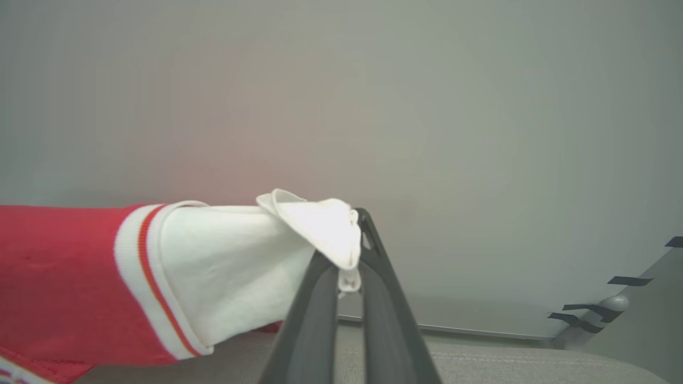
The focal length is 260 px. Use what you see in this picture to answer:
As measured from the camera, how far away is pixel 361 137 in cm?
28.4

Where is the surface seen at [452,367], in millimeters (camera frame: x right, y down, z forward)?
(111, 175, 253)

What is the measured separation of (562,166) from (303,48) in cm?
29.0

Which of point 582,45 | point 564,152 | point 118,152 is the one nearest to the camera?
point 582,45

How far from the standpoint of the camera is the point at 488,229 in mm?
315

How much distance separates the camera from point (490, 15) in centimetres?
20.9

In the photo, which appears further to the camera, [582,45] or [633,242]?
[633,242]

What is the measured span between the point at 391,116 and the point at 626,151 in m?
0.246

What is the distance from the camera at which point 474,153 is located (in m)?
0.281

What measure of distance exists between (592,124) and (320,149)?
0.277 metres

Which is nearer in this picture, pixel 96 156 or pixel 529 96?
pixel 529 96

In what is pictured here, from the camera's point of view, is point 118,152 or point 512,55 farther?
point 118,152

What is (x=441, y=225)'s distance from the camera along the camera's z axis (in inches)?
12.60

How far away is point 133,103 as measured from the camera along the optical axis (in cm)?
28.1

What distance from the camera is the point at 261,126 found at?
0.285 m

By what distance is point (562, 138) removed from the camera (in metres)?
0.259

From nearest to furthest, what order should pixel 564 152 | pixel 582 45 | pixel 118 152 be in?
pixel 582 45
pixel 564 152
pixel 118 152

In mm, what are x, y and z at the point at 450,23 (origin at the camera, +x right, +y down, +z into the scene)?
(92, -140, 215)

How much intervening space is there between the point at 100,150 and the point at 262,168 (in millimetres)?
190

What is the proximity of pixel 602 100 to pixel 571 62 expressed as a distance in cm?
5.6

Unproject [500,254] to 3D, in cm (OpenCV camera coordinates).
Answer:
(20.6, 8.2, 33.3)

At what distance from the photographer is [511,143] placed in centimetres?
27.0

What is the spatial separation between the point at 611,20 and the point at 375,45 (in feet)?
0.640
